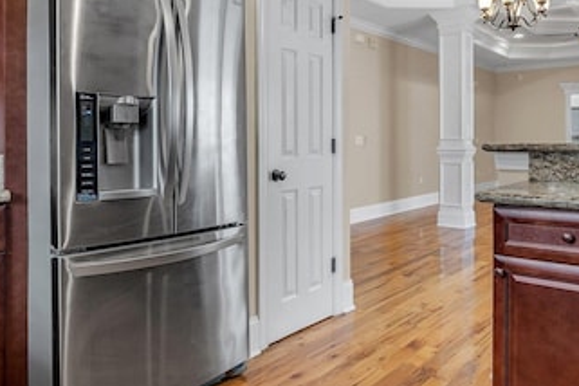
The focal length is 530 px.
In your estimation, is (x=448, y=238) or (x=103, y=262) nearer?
(x=103, y=262)

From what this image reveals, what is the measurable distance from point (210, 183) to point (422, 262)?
2984 millimetres

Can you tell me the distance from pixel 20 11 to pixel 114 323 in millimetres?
1206

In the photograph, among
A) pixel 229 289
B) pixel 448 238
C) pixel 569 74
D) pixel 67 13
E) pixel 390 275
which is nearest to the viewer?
pixel 67 13

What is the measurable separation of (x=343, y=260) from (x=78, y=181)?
198cm

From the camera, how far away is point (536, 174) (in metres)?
2.24

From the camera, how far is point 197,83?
2.22 m

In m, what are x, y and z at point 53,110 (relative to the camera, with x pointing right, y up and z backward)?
(-0.82, 0.29, -1.81)

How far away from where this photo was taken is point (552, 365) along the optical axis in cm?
179

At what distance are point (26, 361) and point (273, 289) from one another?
128cm

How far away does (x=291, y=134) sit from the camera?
2.99m

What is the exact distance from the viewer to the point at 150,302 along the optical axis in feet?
6.90

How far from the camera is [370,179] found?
710 centimetres

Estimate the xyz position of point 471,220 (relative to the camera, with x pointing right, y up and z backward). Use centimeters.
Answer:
(223, -32, -666)

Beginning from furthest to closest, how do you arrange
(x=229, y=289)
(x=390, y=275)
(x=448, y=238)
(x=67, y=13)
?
(x=448, y=238) > (x=390, y=275) > (x=229, y=289) > (x=67, y=13)

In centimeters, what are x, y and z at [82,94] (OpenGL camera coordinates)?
(-74, 35, -184)

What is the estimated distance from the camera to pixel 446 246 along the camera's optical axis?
5.51m

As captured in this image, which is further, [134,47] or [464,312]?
[464,312]

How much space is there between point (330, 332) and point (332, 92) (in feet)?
4.67

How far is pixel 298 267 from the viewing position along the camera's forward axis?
3.09 m

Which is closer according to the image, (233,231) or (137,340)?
(137,340)

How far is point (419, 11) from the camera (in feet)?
21.0

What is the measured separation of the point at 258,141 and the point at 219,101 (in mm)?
489
